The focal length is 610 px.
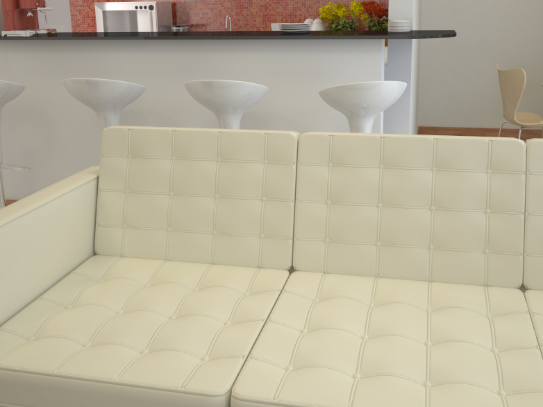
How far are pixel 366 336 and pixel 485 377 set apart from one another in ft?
1.17

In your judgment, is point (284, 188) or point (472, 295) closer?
point (472, 295)

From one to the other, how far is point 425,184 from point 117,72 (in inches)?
95.4

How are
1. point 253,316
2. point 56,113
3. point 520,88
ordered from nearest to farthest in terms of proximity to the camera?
point 253,316 → point 56,113 → point 520,88

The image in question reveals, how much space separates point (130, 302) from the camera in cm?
206

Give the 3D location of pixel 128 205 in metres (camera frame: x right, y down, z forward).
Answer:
(-0.54, 0.01, 2.38)

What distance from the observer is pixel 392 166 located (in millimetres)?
2136

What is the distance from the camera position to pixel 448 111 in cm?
640

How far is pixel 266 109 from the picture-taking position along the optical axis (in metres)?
3.67

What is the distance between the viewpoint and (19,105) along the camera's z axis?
409cm

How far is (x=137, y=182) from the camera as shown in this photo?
7.78 ft

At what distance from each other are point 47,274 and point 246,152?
0.80m

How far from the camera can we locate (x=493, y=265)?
2058 mm

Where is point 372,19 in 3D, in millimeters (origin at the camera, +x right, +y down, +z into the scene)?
(1015, -1847, 6016)

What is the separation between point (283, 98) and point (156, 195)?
1492 millimetres

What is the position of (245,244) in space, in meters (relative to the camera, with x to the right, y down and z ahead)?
(-0.09, 0.15, 2.27)

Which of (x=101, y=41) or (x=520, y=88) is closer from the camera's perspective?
(x=101, y=41)

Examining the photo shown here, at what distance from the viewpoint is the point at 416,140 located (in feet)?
6.91

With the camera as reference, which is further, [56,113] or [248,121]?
[56,113]

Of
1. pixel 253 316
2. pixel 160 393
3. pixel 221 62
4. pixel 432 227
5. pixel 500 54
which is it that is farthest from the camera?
pixel 500 54

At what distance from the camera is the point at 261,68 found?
3.60 meters

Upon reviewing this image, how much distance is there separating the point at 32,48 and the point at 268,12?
10.5ft

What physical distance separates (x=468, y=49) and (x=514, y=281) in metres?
4.67
